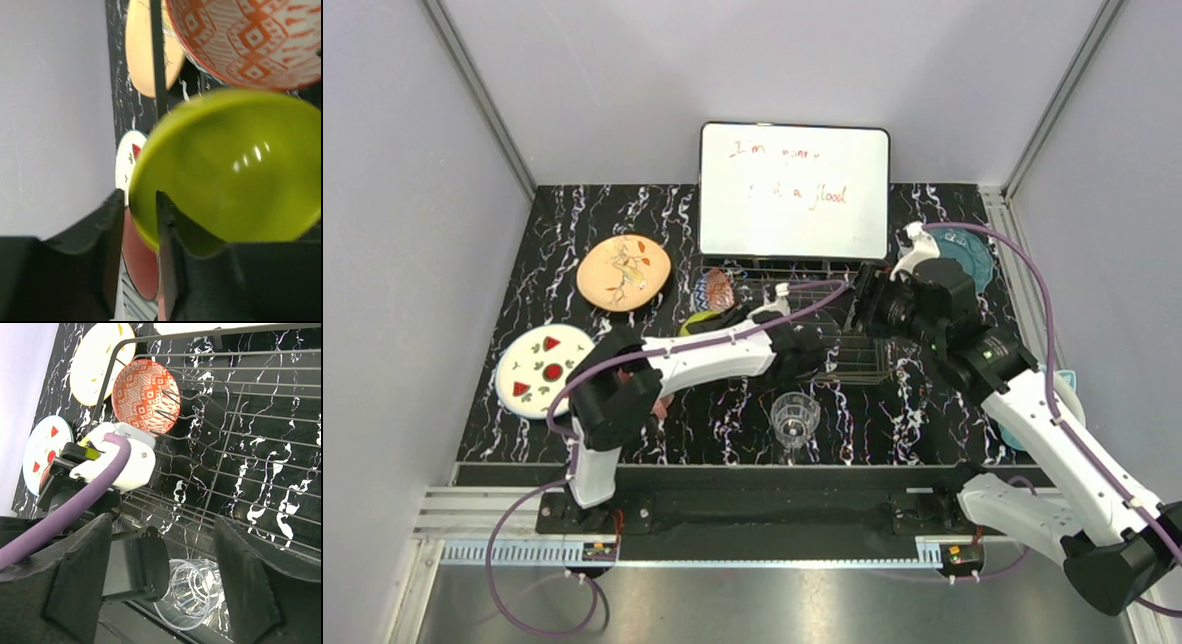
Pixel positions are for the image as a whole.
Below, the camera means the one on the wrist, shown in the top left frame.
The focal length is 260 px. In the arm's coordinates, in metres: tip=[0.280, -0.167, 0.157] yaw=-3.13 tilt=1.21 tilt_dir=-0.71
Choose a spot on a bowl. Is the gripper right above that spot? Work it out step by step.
Bowl: at (243, 167)
Where the gripper would land: (178, 191)
Gap right in the picture ≈ 0.023 m
Gap up in the picture ≈ 0.018 m
Picture right, in the arm's axes = (cos(yaw), sin(yaw)) = (cos(-3.13), sin(-3.13)) = (-1.000, -0.012)
Picture up, in the arm's axes = (-sin(yaw), cos(yaw)) = (0.012, -1.000)
Move = gap right * picture right + gap up * picture up = 0.023 * (-1.000, -0.012) + 0.018 * (0.012, -1.000) = (-0.023, -0.018) m
New position = tip + move = (0.280, -0.167) + (-0.023, -0.018) = (0.257, -0.185) m
Length of the move = sqrt((-0.023)^2 + (-0.018)^2) = 0.029 m
Lined up (within 0.02 m)? 0.029 >= 0.02, so no
